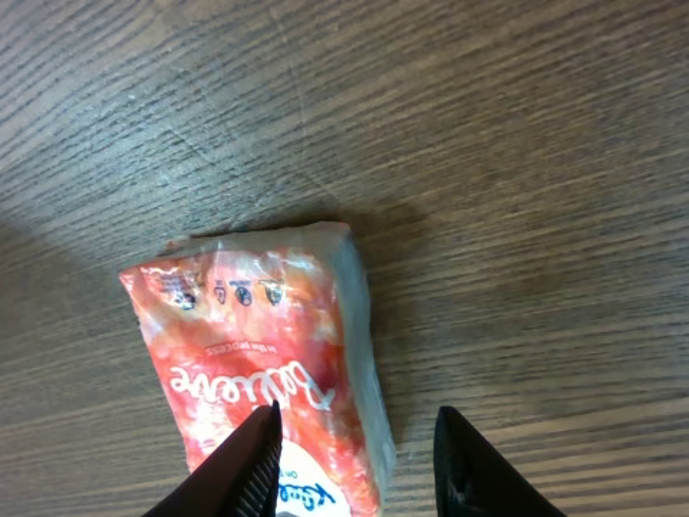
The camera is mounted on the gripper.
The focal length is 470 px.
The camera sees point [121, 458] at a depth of 7 inches.
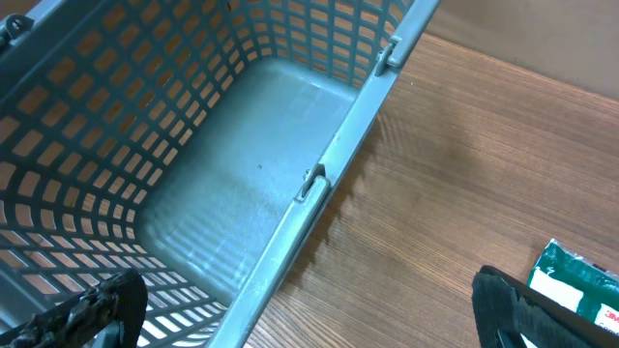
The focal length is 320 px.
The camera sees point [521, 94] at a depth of 20 inches.
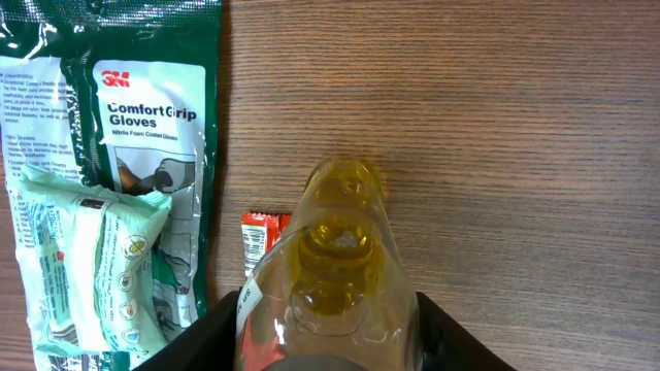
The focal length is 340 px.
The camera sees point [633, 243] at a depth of 7 inches.
